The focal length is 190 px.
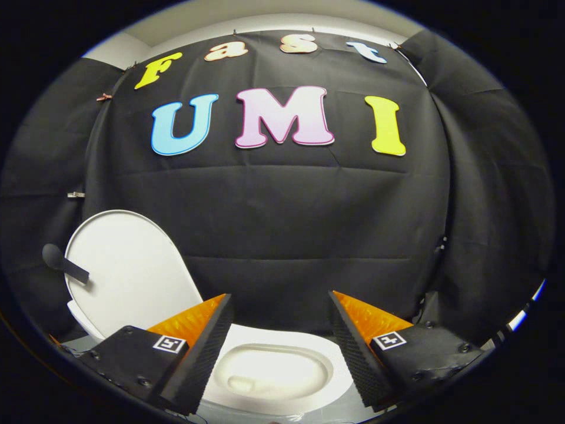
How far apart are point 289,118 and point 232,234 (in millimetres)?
542

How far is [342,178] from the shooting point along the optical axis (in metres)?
0.673

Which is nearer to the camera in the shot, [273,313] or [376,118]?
[376,118]

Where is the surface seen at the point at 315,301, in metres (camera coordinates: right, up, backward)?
(0.141, -0.428, -0.717)

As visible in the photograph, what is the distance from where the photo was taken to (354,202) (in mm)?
680

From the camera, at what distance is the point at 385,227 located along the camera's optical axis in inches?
26.94

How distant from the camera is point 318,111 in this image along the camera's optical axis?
645 mm

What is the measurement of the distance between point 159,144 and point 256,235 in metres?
0.610

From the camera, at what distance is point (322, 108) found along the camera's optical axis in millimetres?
642

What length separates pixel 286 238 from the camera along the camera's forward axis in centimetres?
69.3

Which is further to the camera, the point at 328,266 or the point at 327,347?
the point at 328,266

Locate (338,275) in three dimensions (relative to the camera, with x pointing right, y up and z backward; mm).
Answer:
(222, -285, -705)

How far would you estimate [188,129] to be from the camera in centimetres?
65.6

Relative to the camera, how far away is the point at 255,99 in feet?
2.119

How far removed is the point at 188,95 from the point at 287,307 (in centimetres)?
116.2

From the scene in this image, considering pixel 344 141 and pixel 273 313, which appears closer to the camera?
pixel 344 141

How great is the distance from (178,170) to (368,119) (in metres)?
0.794
